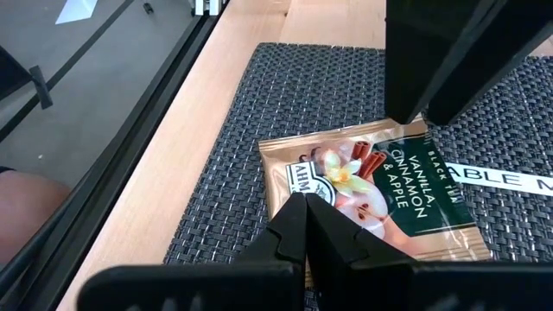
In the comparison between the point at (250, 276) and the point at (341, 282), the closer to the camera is the point at (250, 276).
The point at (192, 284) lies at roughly 3.5 cm from the camera.
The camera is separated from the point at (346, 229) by 7.6 cm.
